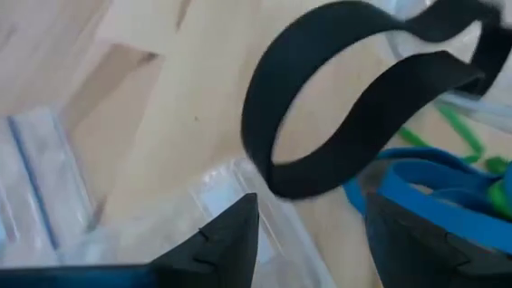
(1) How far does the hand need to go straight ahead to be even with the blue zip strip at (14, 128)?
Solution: About 5.0 centimetres
